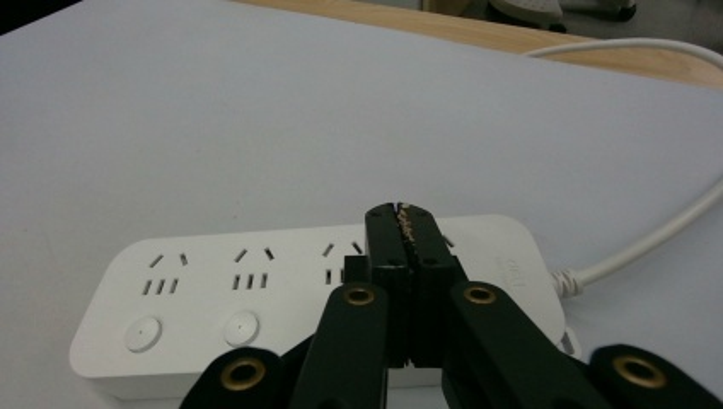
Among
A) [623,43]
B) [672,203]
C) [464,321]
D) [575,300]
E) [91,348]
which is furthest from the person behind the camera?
[623,43]

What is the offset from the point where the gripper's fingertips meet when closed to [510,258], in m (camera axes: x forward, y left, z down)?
(0.052, -0.058, 0.017)

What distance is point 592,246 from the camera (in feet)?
0.648

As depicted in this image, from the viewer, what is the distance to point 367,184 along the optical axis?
0.786ft

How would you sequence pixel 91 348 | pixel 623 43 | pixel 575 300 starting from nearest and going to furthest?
1. pixel 91 348
2. pixel 575 300
3. pixel 623 43

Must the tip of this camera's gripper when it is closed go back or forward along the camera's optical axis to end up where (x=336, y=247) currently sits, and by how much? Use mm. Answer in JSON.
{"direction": "forward", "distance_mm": 62}

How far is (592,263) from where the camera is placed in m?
0.191

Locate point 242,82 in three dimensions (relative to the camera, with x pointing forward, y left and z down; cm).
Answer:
(33.7, 10.8, -11.1)

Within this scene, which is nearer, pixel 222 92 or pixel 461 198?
pixel 461 198

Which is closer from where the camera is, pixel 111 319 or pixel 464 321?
pixel 464 321

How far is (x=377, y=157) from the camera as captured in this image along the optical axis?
0.839 ft

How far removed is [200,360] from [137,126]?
237 mm

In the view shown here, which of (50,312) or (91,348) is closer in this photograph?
(91,348)

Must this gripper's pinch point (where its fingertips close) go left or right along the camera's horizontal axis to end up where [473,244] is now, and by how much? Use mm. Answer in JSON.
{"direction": "right", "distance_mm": 43}

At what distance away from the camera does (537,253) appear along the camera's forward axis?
165 millimetres

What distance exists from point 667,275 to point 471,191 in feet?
0.346

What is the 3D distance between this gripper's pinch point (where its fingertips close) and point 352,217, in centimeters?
11.2

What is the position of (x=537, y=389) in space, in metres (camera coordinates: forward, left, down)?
(0.049, -0.023, 0.025)

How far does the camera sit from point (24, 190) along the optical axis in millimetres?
263

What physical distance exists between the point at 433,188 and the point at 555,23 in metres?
1.625

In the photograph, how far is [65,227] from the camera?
23.6 cm

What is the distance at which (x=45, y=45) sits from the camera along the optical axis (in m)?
0.430

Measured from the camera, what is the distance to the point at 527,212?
0.215 meters

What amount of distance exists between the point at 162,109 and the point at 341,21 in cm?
21.2

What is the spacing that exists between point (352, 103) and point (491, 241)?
0.178m

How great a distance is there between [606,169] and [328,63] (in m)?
0.244

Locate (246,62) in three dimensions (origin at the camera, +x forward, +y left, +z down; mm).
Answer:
(363, 113, -140)
